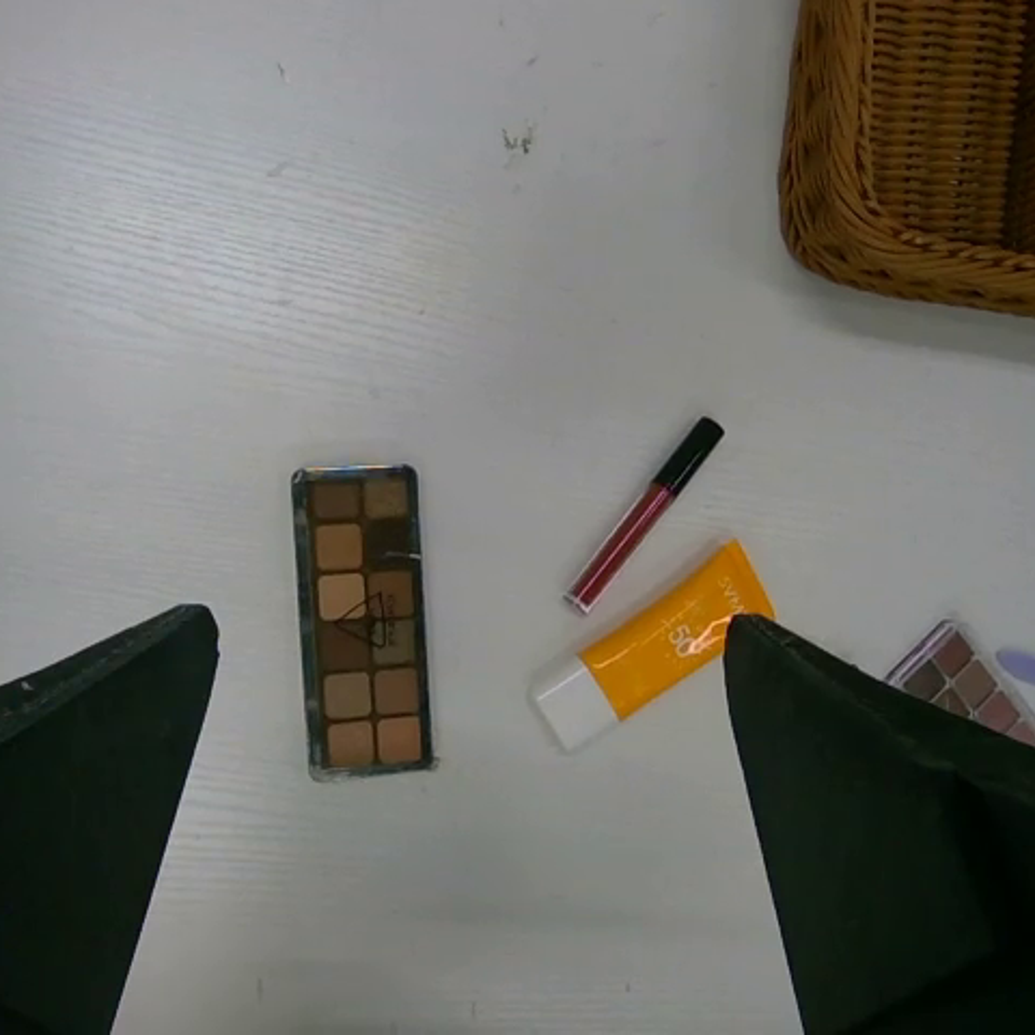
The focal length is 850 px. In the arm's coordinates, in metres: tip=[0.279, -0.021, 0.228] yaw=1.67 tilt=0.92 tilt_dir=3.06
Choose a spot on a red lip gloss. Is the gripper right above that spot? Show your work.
Red lip gloss: at (708, 432)
Where the gripper would land: (374, 577)
Error right in the picture ≈ 0.146 m
Error up in the picture ≈ 0.064 m
Picture right, in the arm's axes = (cos(yaw), sin(yaw)) = (cos(1.67), sin(1.67)) = (-0.099, 0.995)
Picture up, in the arm's axes = (-sin(yaw), cos(yaw)) = (-0.995, -0.099)
Move = error right * picture right + error up * picture up = 0.146 * (-0.099, 0.995) + 0.064 * (-0.995, -0.099) = (-0.078, 0.139) m
New position = tip + move = (0.279, -0.021) + (-0.078, 0.139) = (0.201, 0.118) m
Distance to move = sqrt((-0.078)^2 + 0.139^2) = 0.159 m
Lined up (within 0.02 m)? 0.159 >= 0.02, so no
